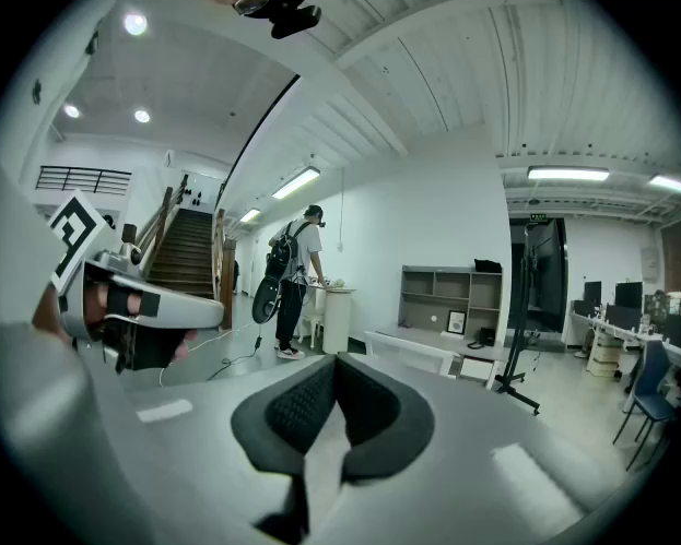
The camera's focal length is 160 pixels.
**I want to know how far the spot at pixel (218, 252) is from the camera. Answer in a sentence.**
In camera coordinates, the spot at pixel (218, 252) has a depth of 2.955 meters.

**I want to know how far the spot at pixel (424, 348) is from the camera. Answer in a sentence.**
In camera coordinates, the spot at pixel (424, 348) has a depth of 0.644 meters.

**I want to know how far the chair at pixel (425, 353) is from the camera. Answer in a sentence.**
In camera coordinates, the chair at pixel (425, 353) has a depth of 0.642 meters.

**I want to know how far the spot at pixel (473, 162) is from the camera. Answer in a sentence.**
In camera coordinates, the spot at pixel (473, 162) has a depth of 1.166 meters.

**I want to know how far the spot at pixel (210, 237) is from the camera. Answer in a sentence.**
In camera coordinates, the spot at pixel (210, 237) has a depth of 3.435 meters.

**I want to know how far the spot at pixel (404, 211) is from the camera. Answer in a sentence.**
In camera coordinates, the spot at pixel (404, 211) has a depth of 1.668 meters.

